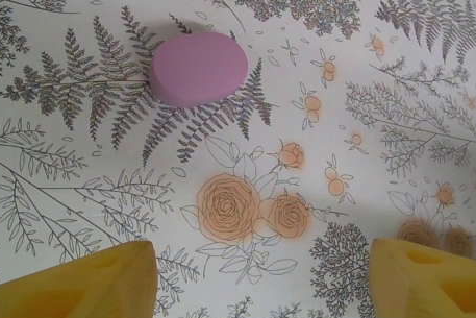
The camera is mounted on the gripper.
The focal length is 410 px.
[request] Please work out how wide the pink oval case at [199, 68] is. Measure in centimetres. Round it.
[reply] 6 cm.
